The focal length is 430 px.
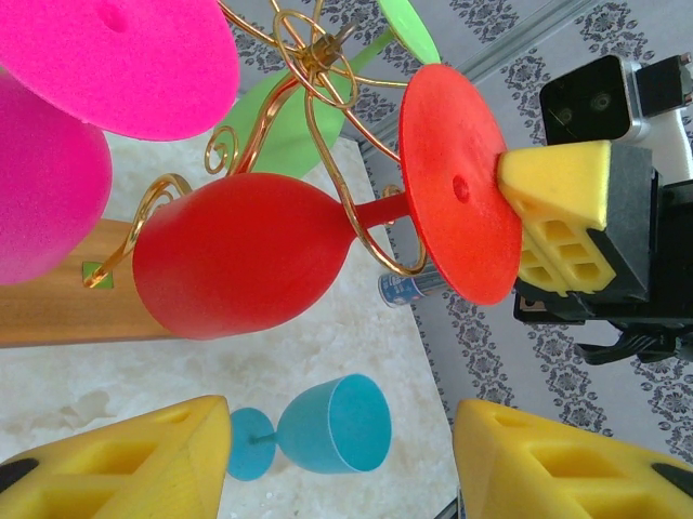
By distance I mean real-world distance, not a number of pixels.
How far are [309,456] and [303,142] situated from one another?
0.849ft

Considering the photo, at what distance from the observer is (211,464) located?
3.23 inches

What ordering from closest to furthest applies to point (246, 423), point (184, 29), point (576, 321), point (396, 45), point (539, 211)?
point (184, 29)
point (539, 211)
point (576, 321)
point (246, 423)
point (396, 45)

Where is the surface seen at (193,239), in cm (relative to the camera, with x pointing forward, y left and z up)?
(18.8, 6.4, 1.0)

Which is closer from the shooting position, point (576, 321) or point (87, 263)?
point (576, 321)

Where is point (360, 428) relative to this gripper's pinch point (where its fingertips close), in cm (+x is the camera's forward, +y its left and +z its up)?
(30.5, -1.9, -12.1)

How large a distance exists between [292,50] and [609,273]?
0.562 ft

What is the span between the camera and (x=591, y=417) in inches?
27.29

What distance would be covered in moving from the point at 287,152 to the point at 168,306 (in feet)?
0.55

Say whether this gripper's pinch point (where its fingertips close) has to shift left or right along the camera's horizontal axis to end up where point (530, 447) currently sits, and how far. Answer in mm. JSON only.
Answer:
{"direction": "right", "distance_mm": 31}

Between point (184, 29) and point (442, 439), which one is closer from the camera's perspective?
point (184, 29)

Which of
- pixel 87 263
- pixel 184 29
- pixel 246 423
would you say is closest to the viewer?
pixel 184 29

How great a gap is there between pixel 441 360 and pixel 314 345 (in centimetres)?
37.0

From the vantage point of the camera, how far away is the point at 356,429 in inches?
15.73

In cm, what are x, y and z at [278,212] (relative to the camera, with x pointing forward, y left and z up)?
(17.4, 2.5, 2.1)

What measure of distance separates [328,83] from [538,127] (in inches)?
26.01

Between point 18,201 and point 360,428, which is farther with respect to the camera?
point 360,428

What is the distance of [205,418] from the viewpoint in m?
0.08

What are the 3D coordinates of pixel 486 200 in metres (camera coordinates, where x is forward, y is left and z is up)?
(0.142, -0.049, 0.021)

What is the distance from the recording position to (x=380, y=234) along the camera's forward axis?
0.85 m

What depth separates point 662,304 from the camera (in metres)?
0.17

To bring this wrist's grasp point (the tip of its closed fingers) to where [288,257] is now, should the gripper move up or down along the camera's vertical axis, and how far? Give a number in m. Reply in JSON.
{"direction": "up", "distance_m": 0.036}

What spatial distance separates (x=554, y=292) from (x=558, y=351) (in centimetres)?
63.3

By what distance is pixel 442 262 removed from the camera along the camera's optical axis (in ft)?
0.38

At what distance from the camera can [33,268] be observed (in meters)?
0.20

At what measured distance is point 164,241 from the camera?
0.20m

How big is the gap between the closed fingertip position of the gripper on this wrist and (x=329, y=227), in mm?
92
